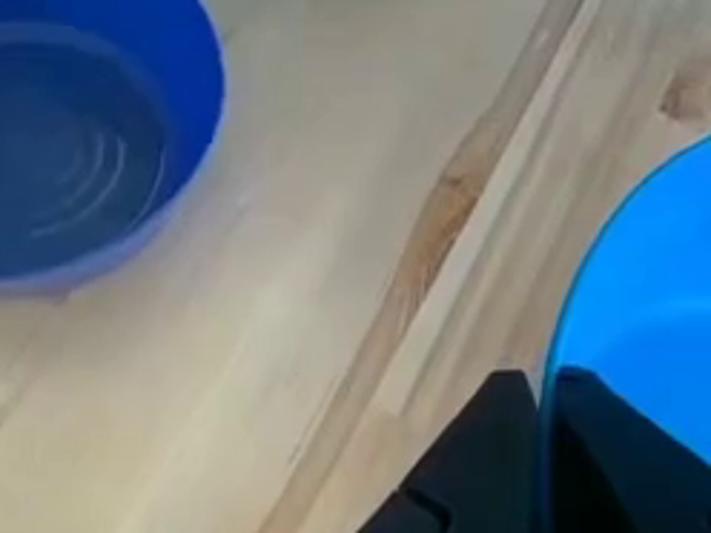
The z-distance from the camera to the spot at pixel (549, 522) is 3.6 inches.
The z-distance from the camera to the spot at pixel (247, 359) is 11.1 inches.
The z-distance from the camera to the spot at pixel (121, 262) is 11.3 inches.
The z-distance from the camera to the spot at pixel (113, 316) is 11.1 inches.
